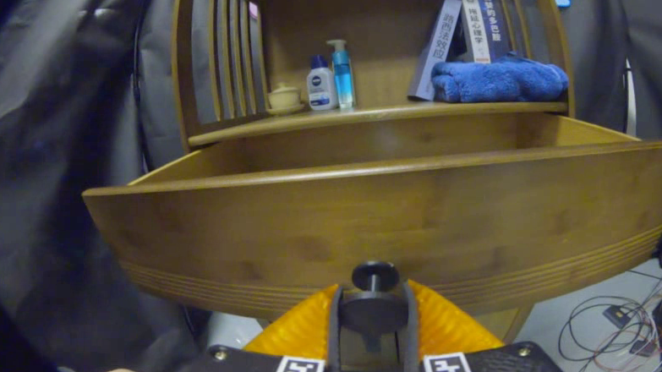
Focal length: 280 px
Prompt: Depth of the blue towel at pixel <500, 82> from the viewer, in cm? Roughly is fine.
Response: 26 centimetres.

Prompt: Straight-line distance, the spot at <180, 63> to the drawer at pixel <385, 220>, in cm? Roughly is fine.
Response: 40 centimetres.

Prompt: is the camera less than 8 centimetres away from the drawer at pixel <385, 220>
Answer yes or no.
Response: No.

Prompt: Along the optical axis, what's the offset from the black knob at pixel <375, 304> to the spot at pixel <368, 116>, in cm? Roughly is fine.
Response: 19 centimetres.

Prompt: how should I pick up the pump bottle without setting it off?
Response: grip the body, don't press the pump

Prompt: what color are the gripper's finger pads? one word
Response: orange

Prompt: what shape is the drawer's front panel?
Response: wide, with a curved bottom edge

